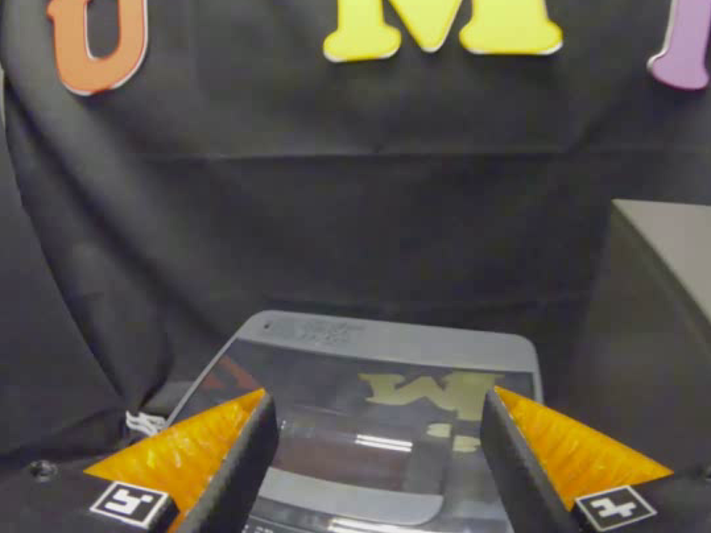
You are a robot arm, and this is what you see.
> depth of the spot at pixel (57, 232)
(in inches) Round it. Return JSON.
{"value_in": 32}
> depth of the spot at pixel (528, 273)
(in inches) Round it. Return JSON.
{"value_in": 28}
> depth of the spot at pixel (533, 437)
(in inches) Round it. Return JSON.
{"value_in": 5}
> depth of the spot at pixel (645, 475)
(in inches) Round it. Return JSON.
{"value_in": 3}
